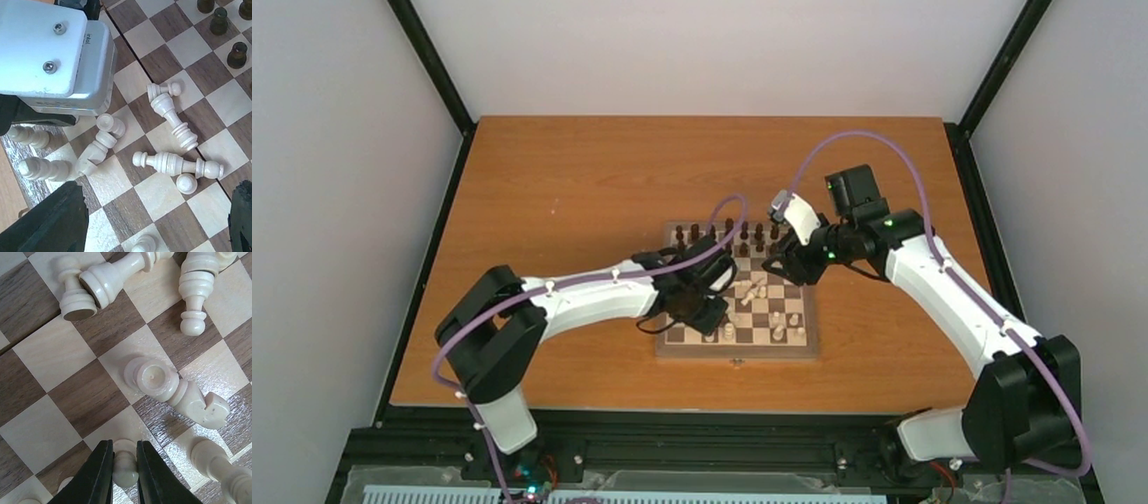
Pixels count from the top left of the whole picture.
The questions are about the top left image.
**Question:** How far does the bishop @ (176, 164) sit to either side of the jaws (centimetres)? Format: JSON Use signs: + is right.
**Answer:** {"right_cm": 1.4}

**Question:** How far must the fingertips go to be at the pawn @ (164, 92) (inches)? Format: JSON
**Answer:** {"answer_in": 5.9}

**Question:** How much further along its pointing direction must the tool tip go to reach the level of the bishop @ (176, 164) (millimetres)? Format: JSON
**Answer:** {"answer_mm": 105}

